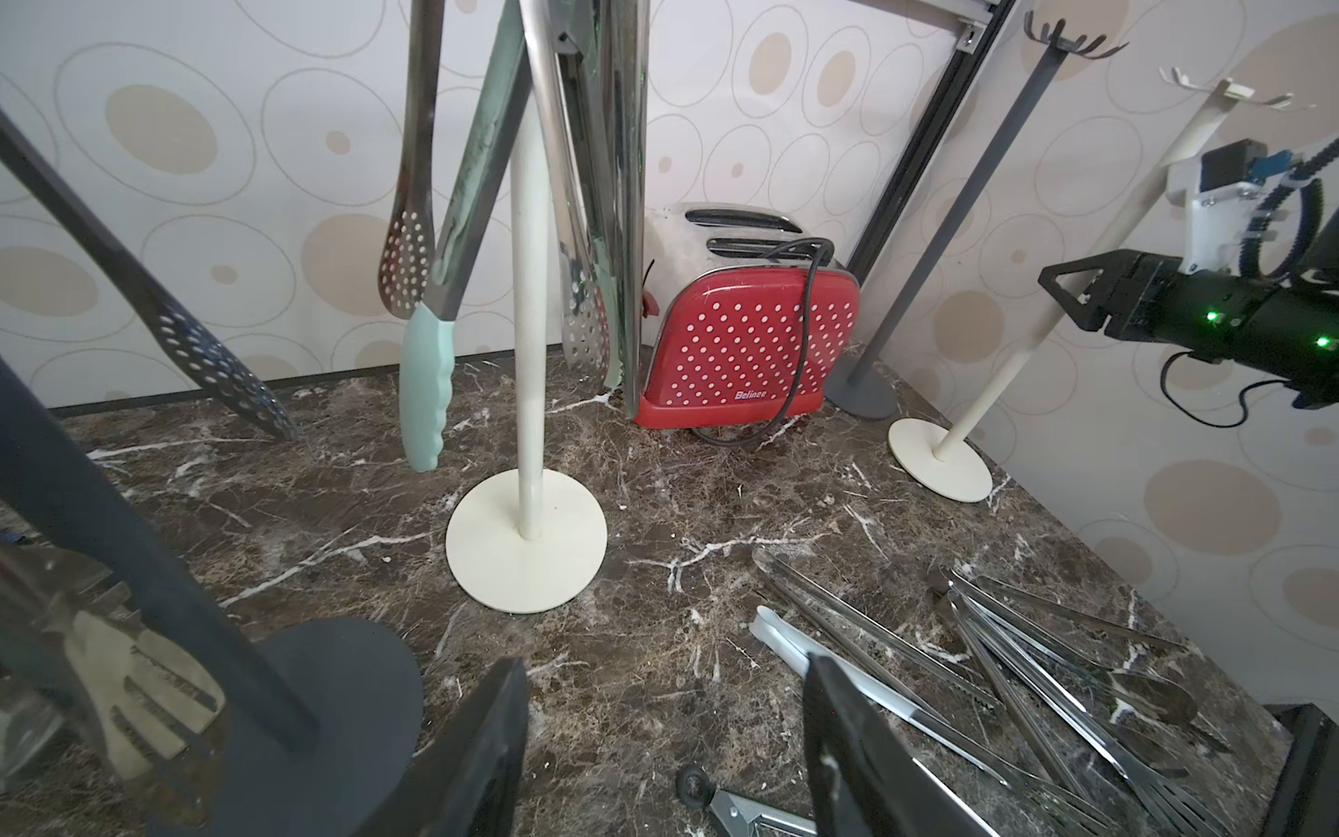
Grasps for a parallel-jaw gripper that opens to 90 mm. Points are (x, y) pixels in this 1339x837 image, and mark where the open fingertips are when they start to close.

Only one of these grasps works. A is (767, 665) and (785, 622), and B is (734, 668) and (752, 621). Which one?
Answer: A

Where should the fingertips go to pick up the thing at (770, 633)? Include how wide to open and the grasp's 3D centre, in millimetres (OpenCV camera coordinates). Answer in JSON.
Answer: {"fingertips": [[758, 670], [791, 613]], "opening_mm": 63, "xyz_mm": [97, 182, 406]}

